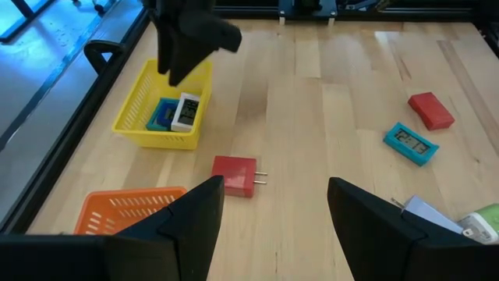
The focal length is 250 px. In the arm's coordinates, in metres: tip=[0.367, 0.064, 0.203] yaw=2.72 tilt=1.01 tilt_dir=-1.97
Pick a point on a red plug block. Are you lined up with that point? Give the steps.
Red plug block: at (236, 176)
Going straight down, the gripper lands at: (268, 278)
Error right in the picture ≈ -0.037 m
Error up in the picture ≈ 0.112 m
Picture right, in the arm's axes = (cos(yaw), sin(yaw)) = (cos(2.72), sin(2.72)) = (-0.912, 0.409)
Picture up, in the arm's axes = (-sin(yaw), cos(yaw)) = (-0.409, -0.912)
Move = error right × picture right + error up × picture up = -0.037 × (-0.912, 0.409) + 0.112 × (-0.409, -0.912) = (-0.012, -0.117) m
Goal = tip + move = (0.367, 0.064) + (-0.012, -0.117) = (0.355, -0.053) m
Distance to move = √((-0.012)² + (-0.117)²) = 0.118 m
Lined up (within 0.02 m)? 0.118 ≥ 0.02, so no
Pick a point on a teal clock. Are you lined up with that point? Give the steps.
Teal clock: at (412, 144)
Going straight down, the gripper lands at: (268, 278)
Error right in the picture ≈ 0.206 m
Error up in the picture ≈ 0.163 m
Picture right, in the arm's axes = (cos(yaw), sin(yaw)) = (cos(2.72), sin(2.72)) = (-0.912, 0.409)
Picture up, in the arm's axes = (-sin(yaw), cos(yaw)) = (-0.409, -0.912)
Move = error right × picture right + error up × picture up = 0.206 × (-0.912, 0.409) + 0.163 × (-0.409, -0.912) = (-0.255, -0.064) m
Goal = tip + move = (0.367, 0.064) + (-0.255, -0.064) = (0.112, 0.000) m
Distance to move = √((-0.255)² + (-0.064)²) = 0.263 m
Lined up (within 0.02 m)? 0.263 ≥ 0.02, so no
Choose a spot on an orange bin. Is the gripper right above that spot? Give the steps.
Orange bin: at (128, 210)
Going straight down, the gripper lands at: (268, 278)
Error right in the picture ≈ -0.166 m
Error up in the picture ≈ 0.068 m
Picture right, in the arm's axes = (cos(yaw), sin(yaw)) = (cos(2.72), sin(2.72)) = (-0.912, 0.409)
Picture up, in the arm's axes = (-sin(yaw), cos(yaw)) = (-0.409, -0.912)
Move = error right × picture right + error up × picture up = -0.166 × (-0.912, 0.409) + 0.068 × (-0.409, -0.912) = (0.124, -0.130) m
Goal = tip + move = (0.367, 0.064) + (0.124, -0.130) = (0.491, -0.066) m
Distance to move = √(0.124² + (-0.130)²) = 0.180 m
Lined up (within 0.02 m)? 0.180 ≥ 0.02, so no
